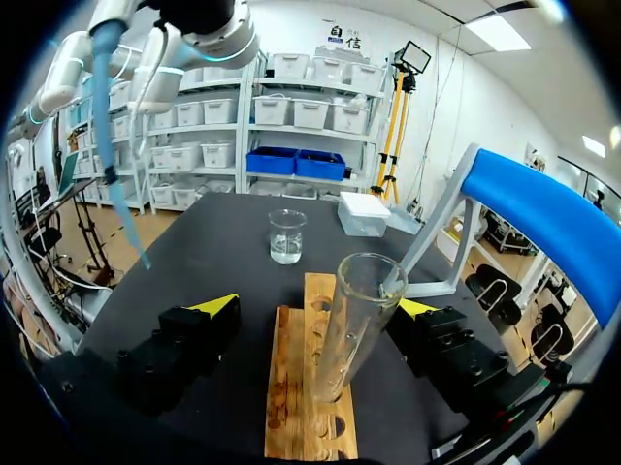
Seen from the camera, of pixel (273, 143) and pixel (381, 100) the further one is pixel (273, 143).
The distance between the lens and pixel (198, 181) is 1.9 meters.
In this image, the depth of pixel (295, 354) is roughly 0.2 meters.
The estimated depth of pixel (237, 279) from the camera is 0.3 meters.
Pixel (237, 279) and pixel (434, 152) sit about 2.6 meters from each other.
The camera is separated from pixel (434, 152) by 2.1 meters.
